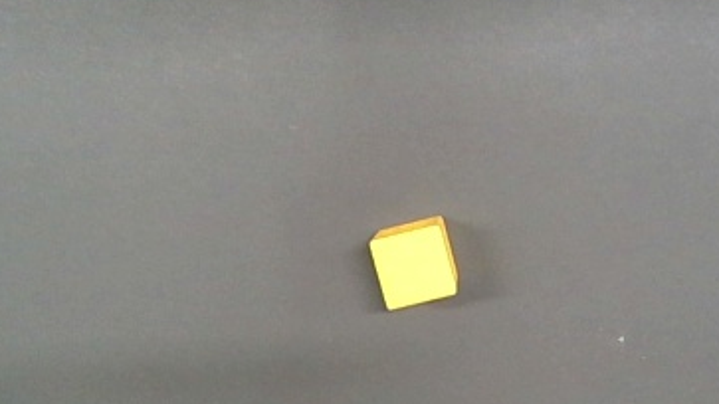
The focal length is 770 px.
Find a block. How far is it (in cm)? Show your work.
Pixel: (414, 264)
Edges: (404, 223), (424, 302)
Apparent size = sqrt((424 - 404)^2 + (302 - 223)^2) = 81 px
Actual size: about 5.5 cm
Depth = focal length * actual size / apparent size = 770 * 5.5 / 81 = 52.3 cm
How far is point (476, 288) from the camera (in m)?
0.58
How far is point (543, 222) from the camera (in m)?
0.57
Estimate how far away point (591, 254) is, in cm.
56.9
